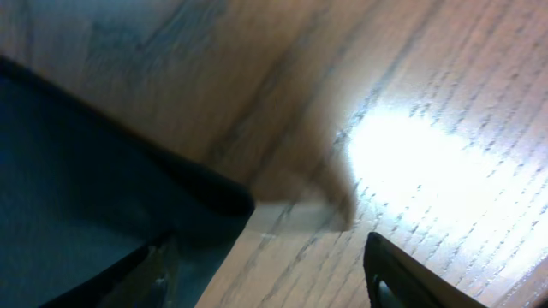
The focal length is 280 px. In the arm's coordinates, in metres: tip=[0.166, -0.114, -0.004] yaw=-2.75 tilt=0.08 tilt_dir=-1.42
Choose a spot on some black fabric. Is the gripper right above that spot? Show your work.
Black fabric: at (98, 191)
Where the gripper would land: (270, 233)
Offset right in the image ≈ -0.062 m
Offset up in the image ≈ 0.018 m
Image right, in the arm's axes = (cos(yaw), sin(yaw)) = (cos(-2.75), sin(-2.75)) = (-0.924, -0.382)
Image up, in the arm's axes = (-sin(yaw), cos(yaw)) = (0.382, -0.924)
Move = offset right · image right + offset up · image up = -0.062 · (-0.924, -0.382) + 0.018 · (0.382, -0.924) = (0.064, 0.007) m
Target = tip + move = (0.166, -0.114) + (0.064, 0.007) = (0.230, -0.107) m
Distance to move = √(0.064² + 0.007²) = 0.064 m
Lined up (within 0.02 m)? 0.064 ≥ 0.02, so no
